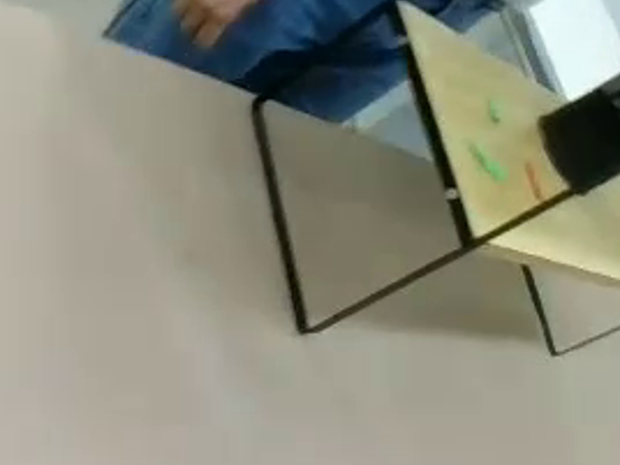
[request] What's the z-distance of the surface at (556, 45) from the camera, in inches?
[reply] 57.2 in
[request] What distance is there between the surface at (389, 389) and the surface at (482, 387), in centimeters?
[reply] 13.8 cm
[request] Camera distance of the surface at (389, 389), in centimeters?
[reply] 66.0 cm
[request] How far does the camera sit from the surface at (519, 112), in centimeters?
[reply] 67.3 cm
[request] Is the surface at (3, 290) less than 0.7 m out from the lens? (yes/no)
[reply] yes
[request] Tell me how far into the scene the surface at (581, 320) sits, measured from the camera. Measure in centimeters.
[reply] 98.3 cm
